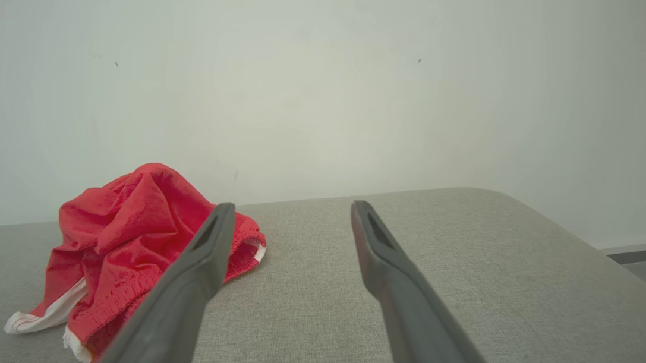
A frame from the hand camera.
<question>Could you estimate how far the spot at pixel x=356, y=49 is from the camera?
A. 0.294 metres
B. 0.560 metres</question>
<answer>B</answer>
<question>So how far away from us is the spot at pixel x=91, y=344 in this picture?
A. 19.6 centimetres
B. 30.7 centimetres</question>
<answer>A</answer>
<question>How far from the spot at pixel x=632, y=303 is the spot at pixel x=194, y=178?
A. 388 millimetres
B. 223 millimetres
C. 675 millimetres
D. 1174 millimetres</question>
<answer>C</answer>
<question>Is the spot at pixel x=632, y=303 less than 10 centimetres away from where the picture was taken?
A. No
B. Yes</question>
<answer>A</answer>
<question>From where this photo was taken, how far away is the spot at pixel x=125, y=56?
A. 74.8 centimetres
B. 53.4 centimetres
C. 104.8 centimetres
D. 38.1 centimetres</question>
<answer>B</answer>
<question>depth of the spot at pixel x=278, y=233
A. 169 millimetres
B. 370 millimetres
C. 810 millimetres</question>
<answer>B</answer>
